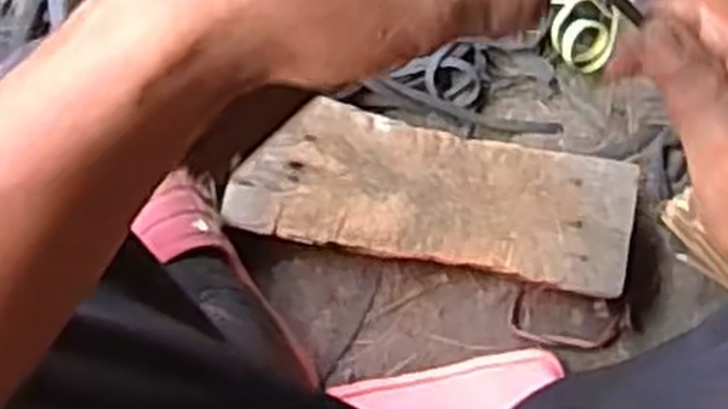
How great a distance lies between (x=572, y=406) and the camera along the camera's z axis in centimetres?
53.5

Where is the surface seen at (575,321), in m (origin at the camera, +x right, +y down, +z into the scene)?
(0.171, 0.094, 0.812)

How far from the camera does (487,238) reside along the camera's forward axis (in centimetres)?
76.3

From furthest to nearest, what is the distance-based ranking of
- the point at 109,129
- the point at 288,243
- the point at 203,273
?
the point at 288,243 > the point at 203,273 > the point at 109,129

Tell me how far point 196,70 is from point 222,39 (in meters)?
0.01

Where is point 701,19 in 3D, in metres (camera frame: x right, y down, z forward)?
(0.117, -0.064, 0.339)

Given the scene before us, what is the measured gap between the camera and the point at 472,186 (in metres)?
0.77

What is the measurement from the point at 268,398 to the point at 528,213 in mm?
332

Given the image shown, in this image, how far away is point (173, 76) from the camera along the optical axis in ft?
0.90

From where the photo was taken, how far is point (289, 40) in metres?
0.28

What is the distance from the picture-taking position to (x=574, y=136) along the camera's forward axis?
2.683ft

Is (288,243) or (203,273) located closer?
(203,273)

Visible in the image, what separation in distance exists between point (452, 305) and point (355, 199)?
0.397 ft

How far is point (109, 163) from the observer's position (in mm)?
282

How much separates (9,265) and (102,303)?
0.561 feet

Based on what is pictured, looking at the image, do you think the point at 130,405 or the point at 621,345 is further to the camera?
the point at 621,345

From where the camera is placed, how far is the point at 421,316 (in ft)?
2.62

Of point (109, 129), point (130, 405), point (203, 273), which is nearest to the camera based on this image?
point (109, 129)

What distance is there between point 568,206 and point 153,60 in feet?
1.76

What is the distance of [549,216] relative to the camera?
2.502 ft

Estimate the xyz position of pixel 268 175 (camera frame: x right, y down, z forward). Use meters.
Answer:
(-0.069, -0.022, 0.748)

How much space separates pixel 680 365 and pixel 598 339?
0.890 feet

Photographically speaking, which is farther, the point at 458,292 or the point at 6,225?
the point at 458,292
